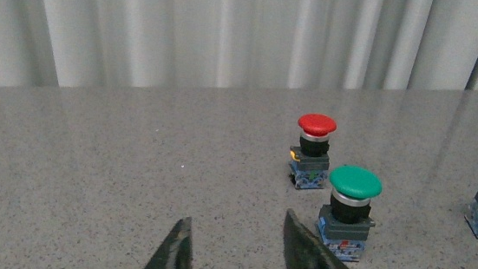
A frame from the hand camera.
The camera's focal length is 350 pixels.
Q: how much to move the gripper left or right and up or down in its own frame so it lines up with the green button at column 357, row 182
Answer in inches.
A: Shift 4.1 in to the right and 3.0 in down.
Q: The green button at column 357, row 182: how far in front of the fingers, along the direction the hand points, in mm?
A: Approx. 127 mm.
